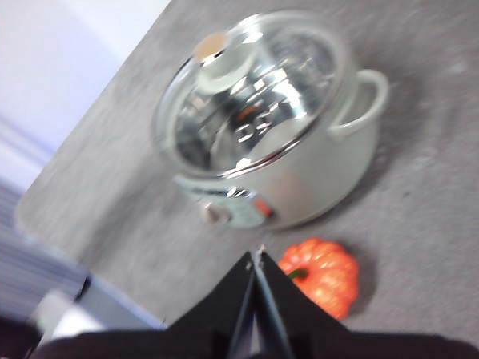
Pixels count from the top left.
Discarding the one that sits higher in the picture, which of the lid or the orange pumpkin is kept?
=> The orange pumpkin
If this image is rotated 90 degrees counterclockwise, would the orange pumpkin end up below or above the gripper?
=> Above
Turning the camera which way, left or right, would succeed in moving the orange pumpkin toward the centre of the frame?
=> Right
